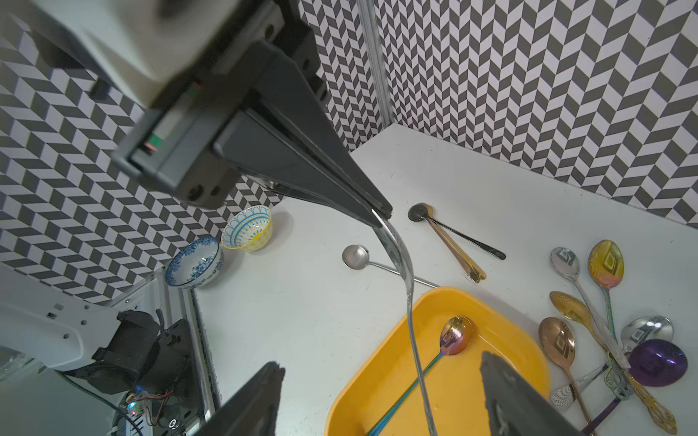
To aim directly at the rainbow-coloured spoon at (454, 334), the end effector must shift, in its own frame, down.
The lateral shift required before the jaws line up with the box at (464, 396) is 12.3 cm to the right.
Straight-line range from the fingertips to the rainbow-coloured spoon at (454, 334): 28.5 cm.
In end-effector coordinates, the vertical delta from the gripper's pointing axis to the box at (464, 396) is 22.9 cm down.
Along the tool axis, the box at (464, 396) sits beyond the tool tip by 12.5 cm.
